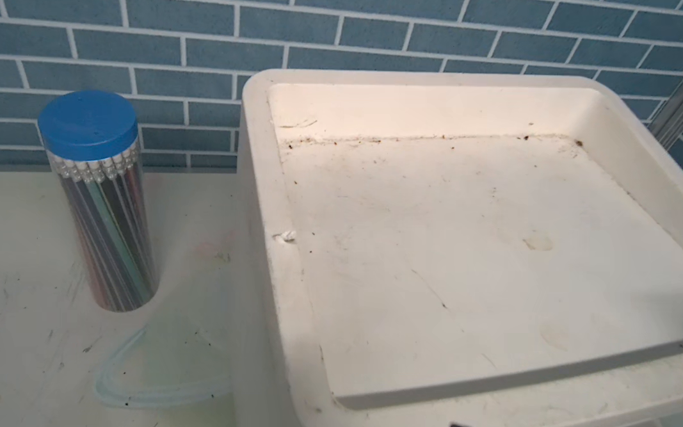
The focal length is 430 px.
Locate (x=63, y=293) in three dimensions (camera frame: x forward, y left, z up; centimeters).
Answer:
(42.7, 28.8, -7.6)

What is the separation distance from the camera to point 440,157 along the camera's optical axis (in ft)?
0.95

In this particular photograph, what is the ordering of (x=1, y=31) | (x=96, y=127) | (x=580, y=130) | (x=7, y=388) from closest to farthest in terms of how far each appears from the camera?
(x=96, y=127) → (x=580, y=130) → (x=7, y=388) → (x=1, y=31)

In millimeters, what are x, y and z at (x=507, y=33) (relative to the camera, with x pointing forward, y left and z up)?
(571, -215, 221)

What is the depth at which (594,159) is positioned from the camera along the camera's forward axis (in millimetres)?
325

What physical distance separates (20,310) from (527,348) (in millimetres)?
449

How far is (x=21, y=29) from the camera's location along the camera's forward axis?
1.433 ft

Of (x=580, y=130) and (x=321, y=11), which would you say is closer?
(x=580, y=130)

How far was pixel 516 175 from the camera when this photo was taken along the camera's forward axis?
293mm

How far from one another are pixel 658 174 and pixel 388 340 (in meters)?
0.22

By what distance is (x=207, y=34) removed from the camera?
0.48m

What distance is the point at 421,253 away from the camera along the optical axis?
22.9 cm

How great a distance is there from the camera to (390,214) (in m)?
0.24

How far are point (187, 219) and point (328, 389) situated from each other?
0.41 meters

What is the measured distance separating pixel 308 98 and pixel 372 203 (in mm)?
70

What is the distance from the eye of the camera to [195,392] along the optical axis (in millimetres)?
394

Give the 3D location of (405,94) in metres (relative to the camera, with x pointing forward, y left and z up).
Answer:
(0.273, -0.039, 0.071)

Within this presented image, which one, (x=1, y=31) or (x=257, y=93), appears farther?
(x=1, y=31)

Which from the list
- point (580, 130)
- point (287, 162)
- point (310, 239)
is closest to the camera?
point (310, 239)

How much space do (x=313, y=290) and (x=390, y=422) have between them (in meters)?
0.06

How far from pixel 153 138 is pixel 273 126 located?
1.346 feet

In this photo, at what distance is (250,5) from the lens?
18.62 inches

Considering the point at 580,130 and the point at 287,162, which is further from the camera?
the point at 580,130
